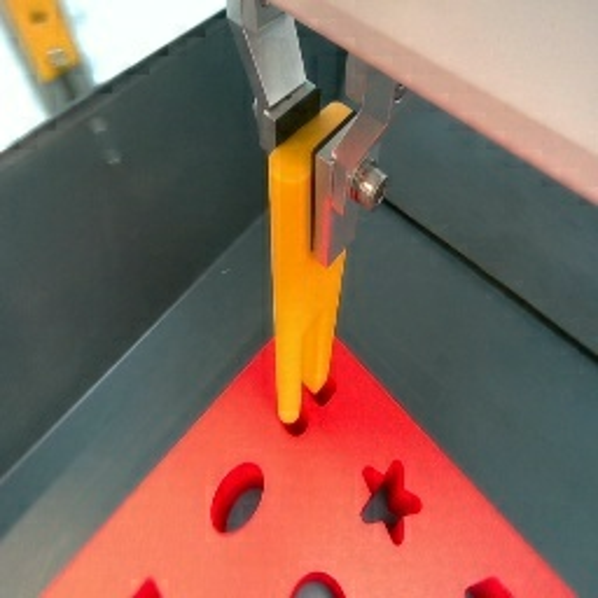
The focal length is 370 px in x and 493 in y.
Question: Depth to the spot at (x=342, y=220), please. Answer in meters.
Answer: 0.135 meters.

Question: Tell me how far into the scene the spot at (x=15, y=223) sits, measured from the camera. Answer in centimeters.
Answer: 24.0 centimeters.

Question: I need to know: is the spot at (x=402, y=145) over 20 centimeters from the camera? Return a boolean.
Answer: True

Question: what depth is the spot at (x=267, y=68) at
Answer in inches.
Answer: 4.6 inches.

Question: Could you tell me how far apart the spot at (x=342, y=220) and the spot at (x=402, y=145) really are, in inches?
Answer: 11.0 inches.

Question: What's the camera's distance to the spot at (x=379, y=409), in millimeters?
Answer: 248 millimeters.

